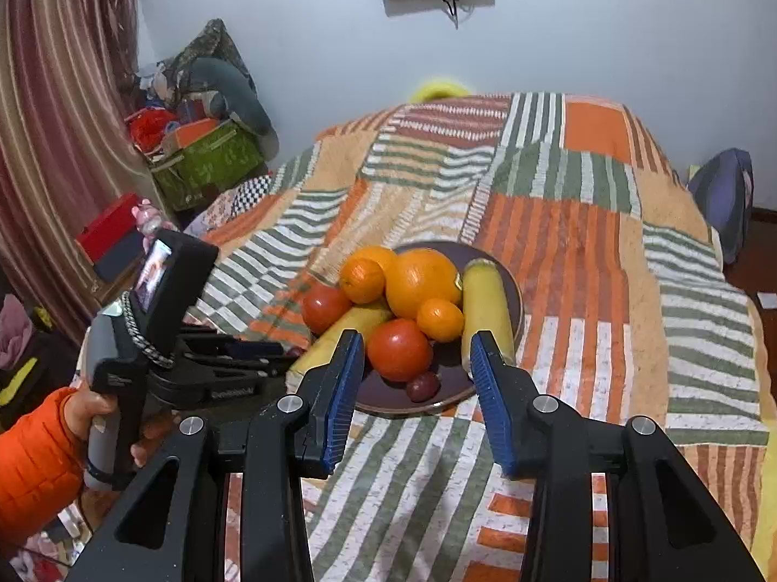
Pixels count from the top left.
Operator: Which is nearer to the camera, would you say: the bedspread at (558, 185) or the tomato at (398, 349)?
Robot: The tomato
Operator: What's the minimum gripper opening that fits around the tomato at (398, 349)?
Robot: 1.8 in
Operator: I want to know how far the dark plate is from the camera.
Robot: 9.6 in
